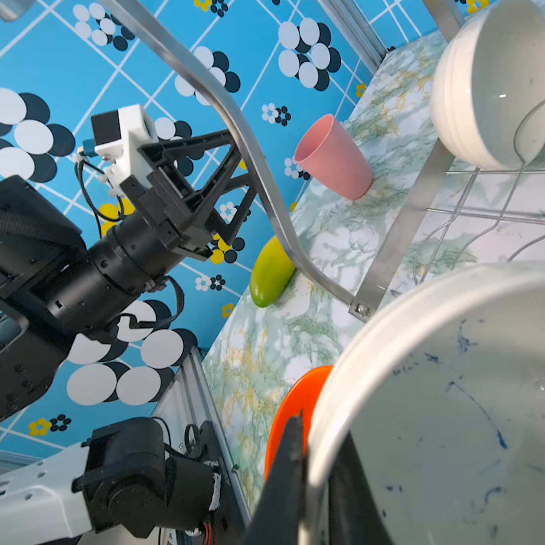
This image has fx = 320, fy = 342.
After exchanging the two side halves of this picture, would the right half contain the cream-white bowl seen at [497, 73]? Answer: no
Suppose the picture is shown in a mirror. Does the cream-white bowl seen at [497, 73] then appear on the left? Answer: yes
